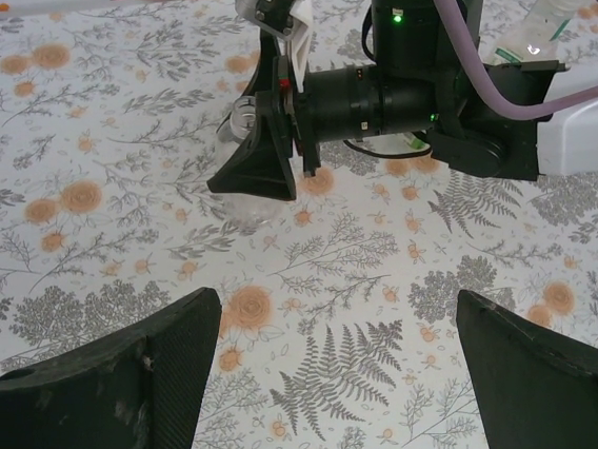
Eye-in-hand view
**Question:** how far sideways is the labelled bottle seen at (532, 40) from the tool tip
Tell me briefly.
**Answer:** Estimate: 21.1 cm right.

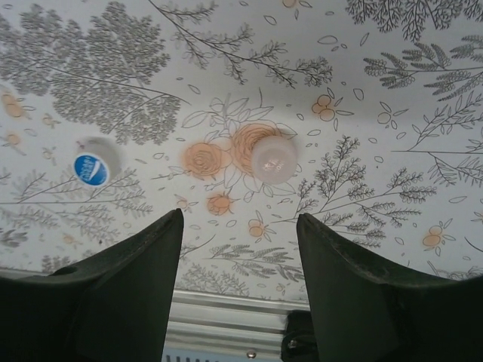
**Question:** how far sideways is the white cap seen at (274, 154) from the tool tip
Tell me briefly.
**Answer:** Estimate: 2.3 cm right.

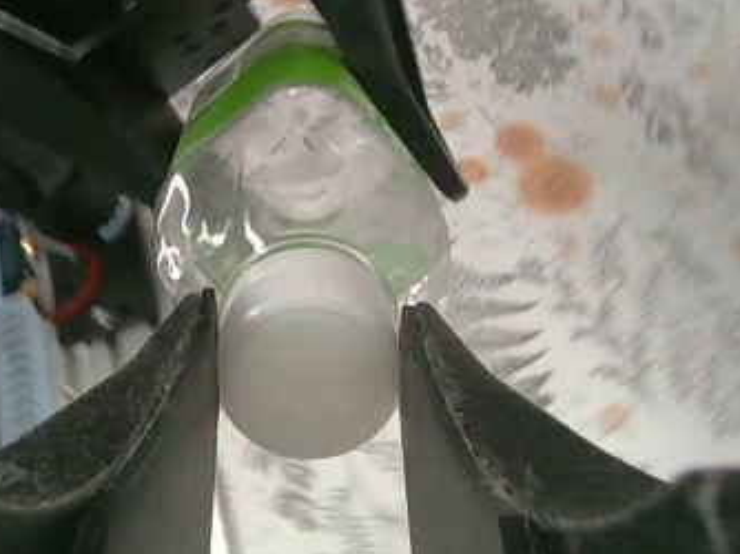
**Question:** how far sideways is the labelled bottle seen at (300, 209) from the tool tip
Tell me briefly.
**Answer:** Estimate: 0.4 cm left.

